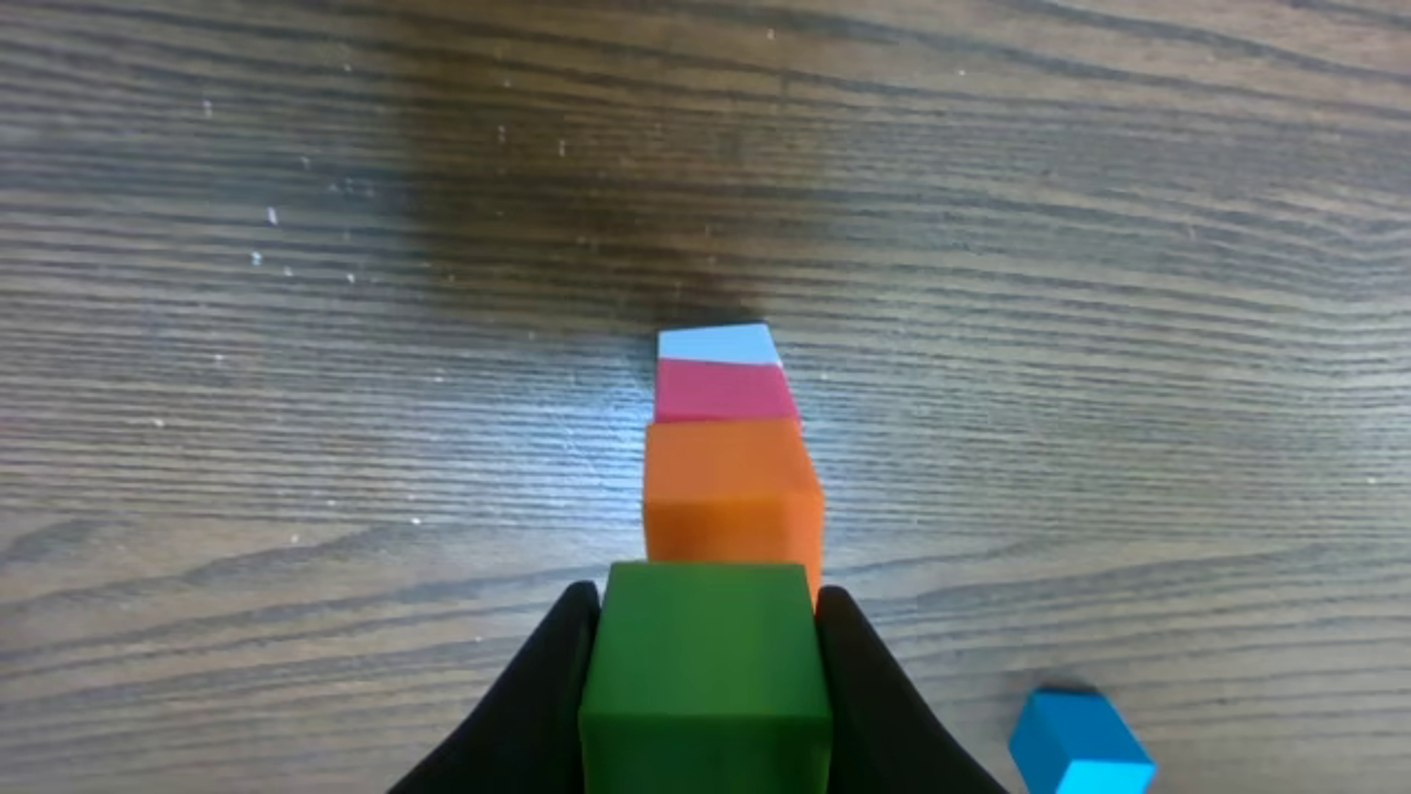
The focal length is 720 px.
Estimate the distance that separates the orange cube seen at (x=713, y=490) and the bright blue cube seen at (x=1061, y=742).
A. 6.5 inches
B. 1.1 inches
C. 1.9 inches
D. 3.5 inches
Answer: A. 6.5 inches
